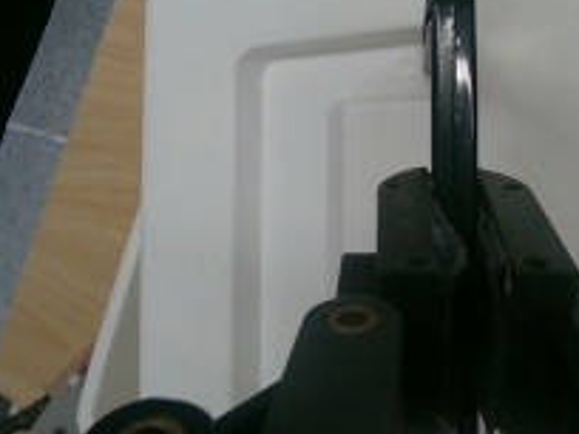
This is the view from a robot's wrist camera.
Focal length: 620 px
the surface at [46, 293] vs the surface at [546, 361], which is further away -> the surface at [46, 293]
How far away from the viewer does the surface at [86, 338] sit? [m] -> ~0.478 m
what is distance of the surface at [461, 217] to the camera
[m] -> ~0.089 m
